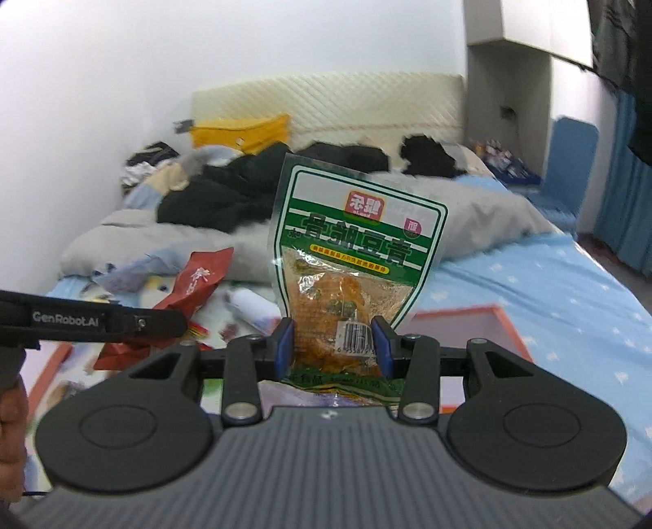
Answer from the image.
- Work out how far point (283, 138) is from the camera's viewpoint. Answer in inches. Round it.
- 67 in
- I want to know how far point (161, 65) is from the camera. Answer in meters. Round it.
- 1.62 m
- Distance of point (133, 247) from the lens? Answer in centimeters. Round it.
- 71 cm
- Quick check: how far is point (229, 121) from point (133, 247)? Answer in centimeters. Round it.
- 131 cm
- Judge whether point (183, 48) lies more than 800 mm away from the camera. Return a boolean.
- true
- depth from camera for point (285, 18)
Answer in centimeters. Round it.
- 151 cm
